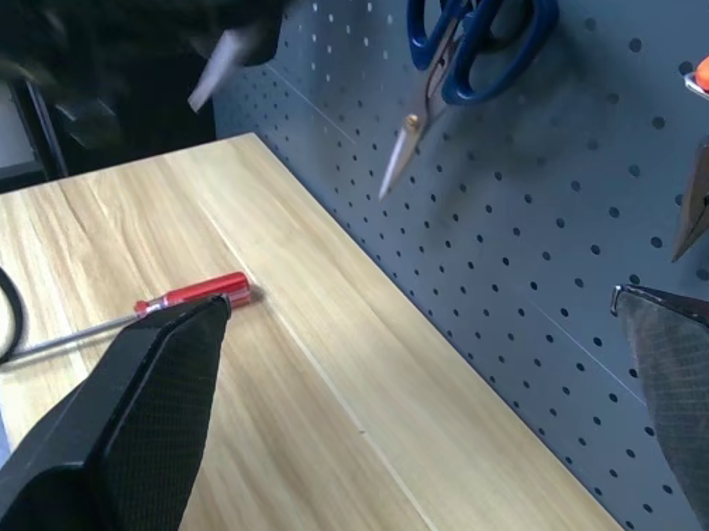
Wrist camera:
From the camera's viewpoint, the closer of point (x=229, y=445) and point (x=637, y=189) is point (x=637, y=189).
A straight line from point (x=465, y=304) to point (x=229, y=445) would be 18.4 centimetres long.
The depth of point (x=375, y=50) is 38.1 centimetres.
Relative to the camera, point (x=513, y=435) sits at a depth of 36.6 centimetres.
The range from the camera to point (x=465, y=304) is 39.0 centimetres.
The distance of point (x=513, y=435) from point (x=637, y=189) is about 19.2 centimetres.
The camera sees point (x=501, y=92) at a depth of 28.1 centimetres.
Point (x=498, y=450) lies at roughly 35.8 centimetres from the camera.
